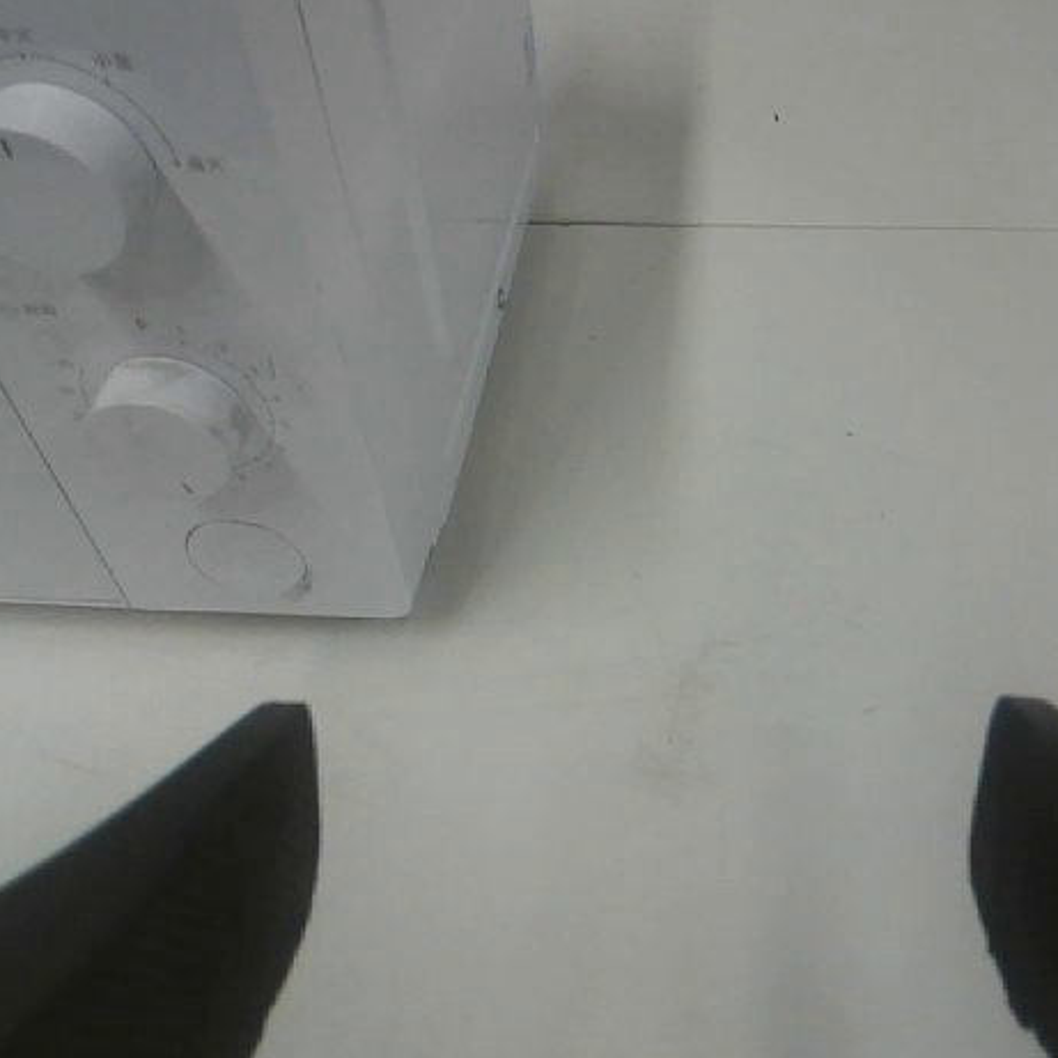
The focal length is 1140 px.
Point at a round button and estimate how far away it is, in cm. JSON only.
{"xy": [253, 561], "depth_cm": 35.0}
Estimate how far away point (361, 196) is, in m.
0.300
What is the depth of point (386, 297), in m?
0.323
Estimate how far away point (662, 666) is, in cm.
37.2
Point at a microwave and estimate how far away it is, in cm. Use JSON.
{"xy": [221, 207], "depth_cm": 25.6}
